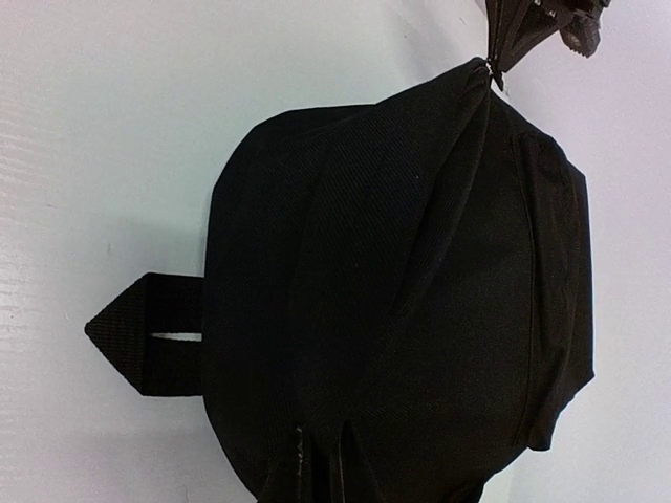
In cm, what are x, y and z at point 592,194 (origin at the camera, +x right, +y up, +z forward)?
(47.1, 10.3, 51.9)

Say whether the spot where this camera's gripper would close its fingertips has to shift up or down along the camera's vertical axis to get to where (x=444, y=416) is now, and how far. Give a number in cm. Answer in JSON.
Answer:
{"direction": "down", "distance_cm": 4.0}

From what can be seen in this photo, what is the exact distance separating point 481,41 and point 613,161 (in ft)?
1.06

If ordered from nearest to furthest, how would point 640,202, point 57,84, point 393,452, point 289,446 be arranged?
point 289,446
point 57,84
point 393,452
point 640,202

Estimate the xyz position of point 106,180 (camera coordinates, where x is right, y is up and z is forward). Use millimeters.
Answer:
(-95, 31, 133)

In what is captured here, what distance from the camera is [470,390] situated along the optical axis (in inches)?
7.44

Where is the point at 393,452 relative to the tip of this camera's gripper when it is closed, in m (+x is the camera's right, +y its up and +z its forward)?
(0.032, -0.053, 0.073)

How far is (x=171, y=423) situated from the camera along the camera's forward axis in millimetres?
142

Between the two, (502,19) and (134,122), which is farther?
(502,19)

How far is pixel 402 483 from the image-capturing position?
0.17 m

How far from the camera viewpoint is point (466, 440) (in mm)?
189

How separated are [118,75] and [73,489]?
187 millimetres

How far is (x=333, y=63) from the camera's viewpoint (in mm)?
244

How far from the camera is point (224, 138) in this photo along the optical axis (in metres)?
0.18

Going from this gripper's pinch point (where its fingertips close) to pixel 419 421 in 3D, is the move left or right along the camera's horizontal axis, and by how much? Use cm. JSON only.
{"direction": "right", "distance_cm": 4.7}

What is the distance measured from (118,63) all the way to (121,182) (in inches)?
2.38

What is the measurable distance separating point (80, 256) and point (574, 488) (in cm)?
74.4

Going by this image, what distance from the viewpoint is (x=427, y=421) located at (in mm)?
175

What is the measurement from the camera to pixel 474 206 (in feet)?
0.66

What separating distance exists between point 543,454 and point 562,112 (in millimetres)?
643

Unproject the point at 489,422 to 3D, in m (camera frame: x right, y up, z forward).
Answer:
(0.102, -0.108, 0.197)

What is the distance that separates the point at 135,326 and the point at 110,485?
75 mm

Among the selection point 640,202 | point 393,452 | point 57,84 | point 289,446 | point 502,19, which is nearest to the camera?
point 289,446

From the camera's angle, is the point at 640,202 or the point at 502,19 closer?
the point at 502,19

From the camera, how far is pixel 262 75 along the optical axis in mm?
197

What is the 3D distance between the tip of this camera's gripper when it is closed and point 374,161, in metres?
0.09

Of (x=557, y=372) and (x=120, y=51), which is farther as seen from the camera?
(x=557, y=372)
